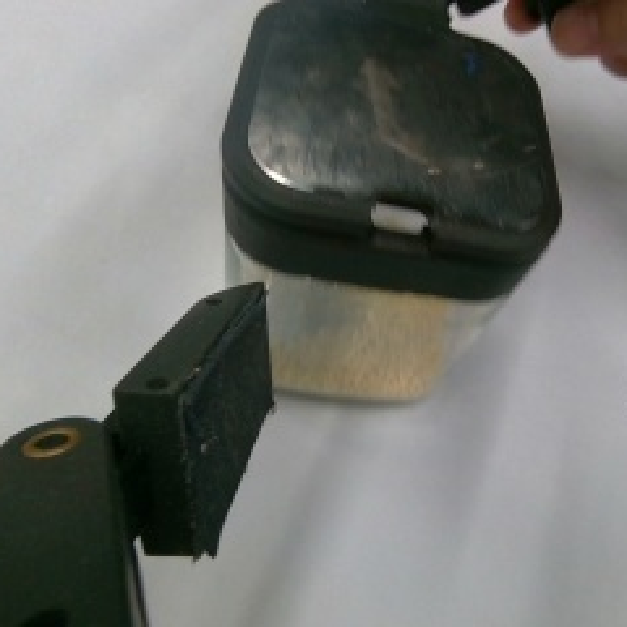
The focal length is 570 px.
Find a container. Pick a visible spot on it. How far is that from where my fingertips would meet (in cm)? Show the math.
Where the fingertips would meet: at (450, 323), depth ≈ 11.2 cm
Container: at (393, 205), depth ≈ 12.0 cm
Ahead = object depth - fingertip depth = 12.0 - 11.2 = 0.8 cm
Right of the fingertips ≈ -1.1 cm
Down from the fingertips ≈ -2.5 cm
Total distance = √(ahead² + right² + down²) = √(0.8² + (-1.1)² + (-2.5)²) = 2.8 cm
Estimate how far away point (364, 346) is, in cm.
15.4
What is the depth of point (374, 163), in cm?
12.3
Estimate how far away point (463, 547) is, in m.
0.169
